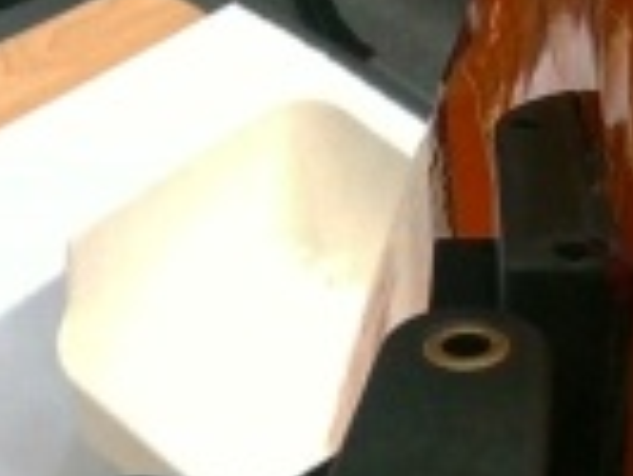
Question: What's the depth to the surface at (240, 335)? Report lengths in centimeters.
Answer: 44.7 cm

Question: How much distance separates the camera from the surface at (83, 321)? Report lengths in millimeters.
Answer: 391 mm

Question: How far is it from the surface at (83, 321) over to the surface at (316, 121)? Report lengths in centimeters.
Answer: 11.7 cm

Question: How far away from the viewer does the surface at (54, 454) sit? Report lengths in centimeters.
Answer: 40.7 cm

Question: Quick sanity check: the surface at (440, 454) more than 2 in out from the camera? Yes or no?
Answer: yes

